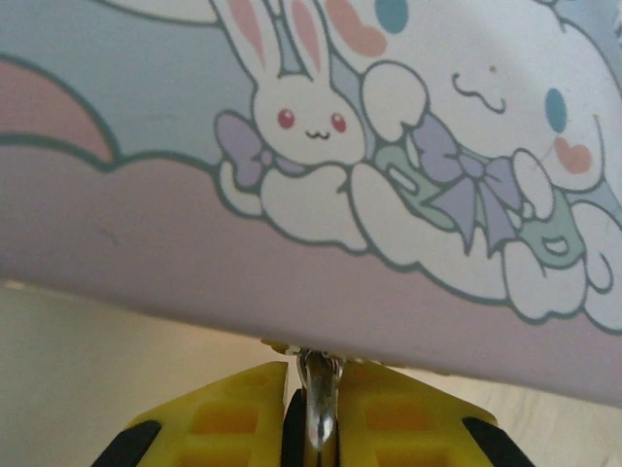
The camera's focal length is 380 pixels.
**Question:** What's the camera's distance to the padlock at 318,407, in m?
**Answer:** 0.065 m

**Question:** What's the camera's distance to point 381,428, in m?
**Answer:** 0.063 m

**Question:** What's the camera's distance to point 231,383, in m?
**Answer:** 0.076 m

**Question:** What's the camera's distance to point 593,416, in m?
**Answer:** 0.165 m

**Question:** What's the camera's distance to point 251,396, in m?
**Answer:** 0.071 m

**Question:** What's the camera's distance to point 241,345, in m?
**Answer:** 0.107 m

